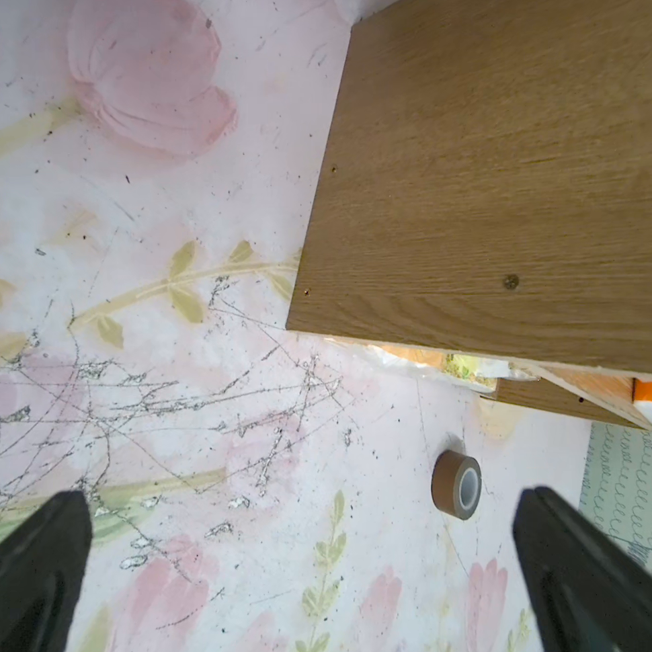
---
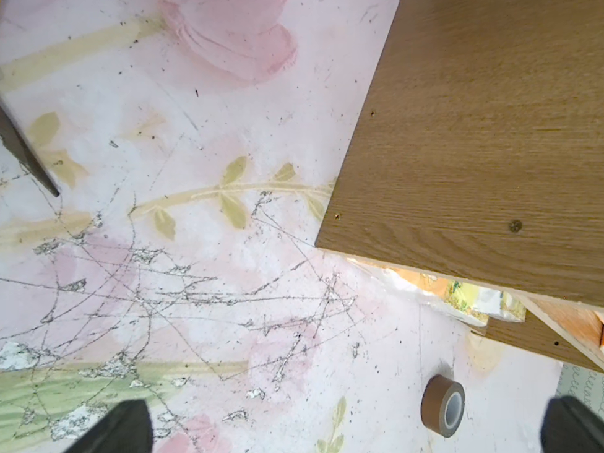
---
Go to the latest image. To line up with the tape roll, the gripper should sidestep right.
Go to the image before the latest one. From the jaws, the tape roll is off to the right as seen in the photo.
